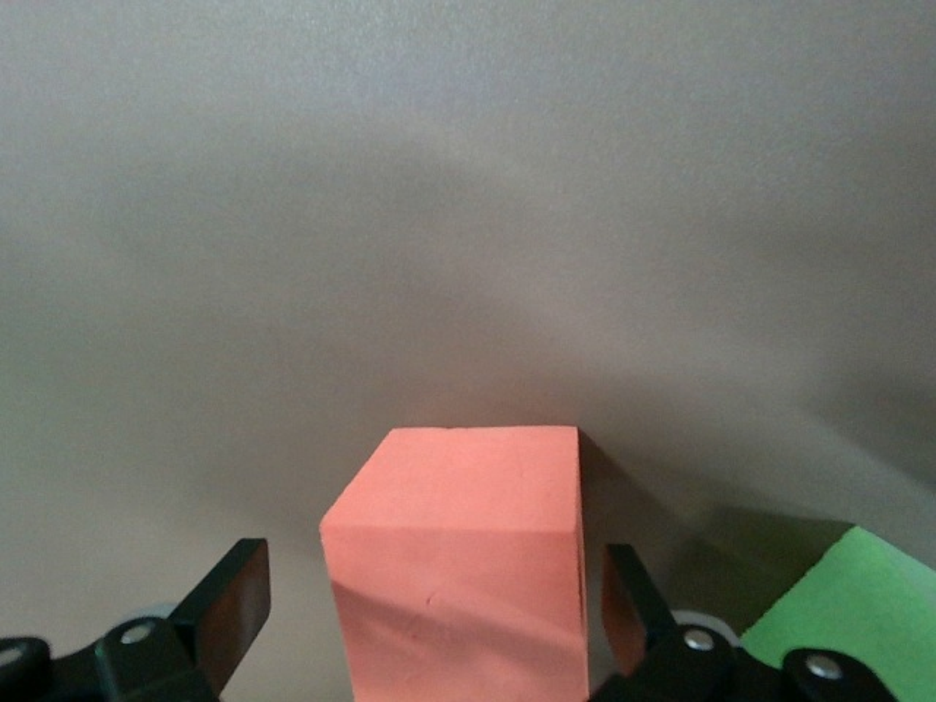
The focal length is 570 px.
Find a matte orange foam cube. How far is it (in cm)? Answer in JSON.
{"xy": [454, 534], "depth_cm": 12.6}
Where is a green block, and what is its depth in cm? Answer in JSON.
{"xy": [863, 603], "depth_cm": 15.4}
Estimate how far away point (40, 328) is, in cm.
20.3
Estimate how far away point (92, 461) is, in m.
0.216
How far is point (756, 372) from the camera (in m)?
0.164
